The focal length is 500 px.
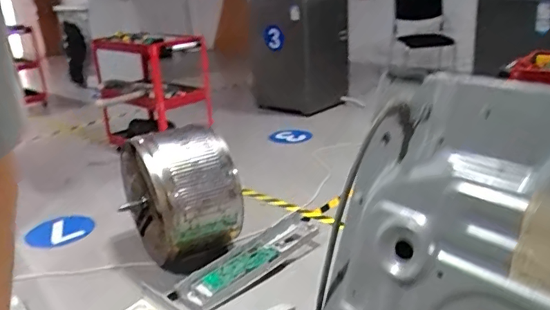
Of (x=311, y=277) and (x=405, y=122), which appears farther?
(x=311, y=277)

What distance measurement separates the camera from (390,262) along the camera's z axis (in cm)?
45.2

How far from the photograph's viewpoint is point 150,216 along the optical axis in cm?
179.1

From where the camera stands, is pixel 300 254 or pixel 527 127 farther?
pixel 300 254

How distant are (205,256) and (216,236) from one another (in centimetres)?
8.8

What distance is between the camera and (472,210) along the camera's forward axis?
41.1cm

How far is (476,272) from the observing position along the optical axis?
1.301 feet

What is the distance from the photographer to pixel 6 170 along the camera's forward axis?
0.388 m

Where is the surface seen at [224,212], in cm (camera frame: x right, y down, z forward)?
(-17.8, 20.3, 176.7)

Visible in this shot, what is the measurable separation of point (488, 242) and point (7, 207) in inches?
14.84

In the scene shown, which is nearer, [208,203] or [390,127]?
[390,127]

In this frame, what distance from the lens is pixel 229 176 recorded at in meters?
1.747

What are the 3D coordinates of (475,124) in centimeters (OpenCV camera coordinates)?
(20.9, -3.2, 51.8)

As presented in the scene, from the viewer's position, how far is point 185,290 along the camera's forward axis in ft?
5.381

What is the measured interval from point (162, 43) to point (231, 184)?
121.1 centimetres

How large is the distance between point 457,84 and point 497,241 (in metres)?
0.171

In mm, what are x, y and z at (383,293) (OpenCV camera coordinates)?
(100, 128, 461)

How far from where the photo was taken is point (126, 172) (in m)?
1.826

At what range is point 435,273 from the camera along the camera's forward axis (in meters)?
0.421

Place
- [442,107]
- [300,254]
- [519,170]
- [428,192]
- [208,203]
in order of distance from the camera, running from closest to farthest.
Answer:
1. [519,170]
2. [428,192]
3. [442,107]
4. [208,203]
5. [300,254]

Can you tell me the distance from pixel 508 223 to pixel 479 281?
0.056 m

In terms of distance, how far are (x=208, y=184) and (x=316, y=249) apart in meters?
0.473

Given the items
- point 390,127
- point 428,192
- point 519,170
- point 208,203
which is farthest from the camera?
point 208,203
